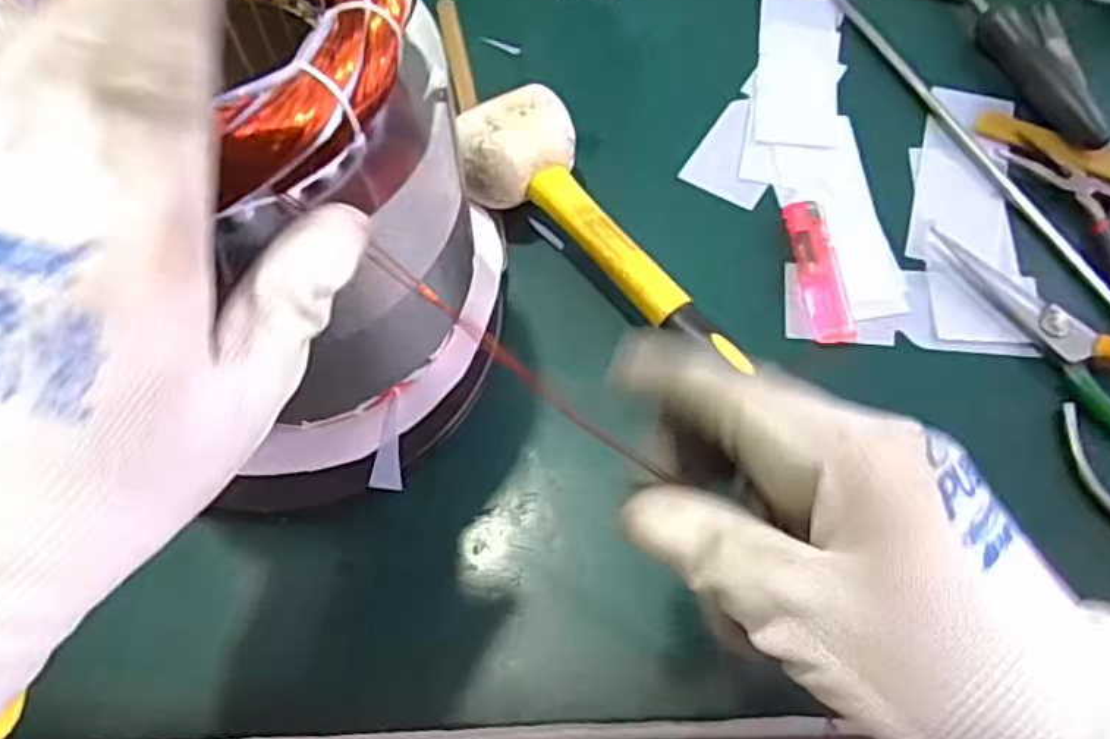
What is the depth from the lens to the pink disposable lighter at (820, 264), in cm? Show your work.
Opposite edges: (794, 202), (837, 344)
True span across the view ≈ 7.3 cm
Apparent span = √((837 - 794)² + (344 - 202)²) = 148 px
Focal length ≈ 830 px
Distance = focal length × true span / apparent span = 830 × 7.3 / 148 = 40.9 cm
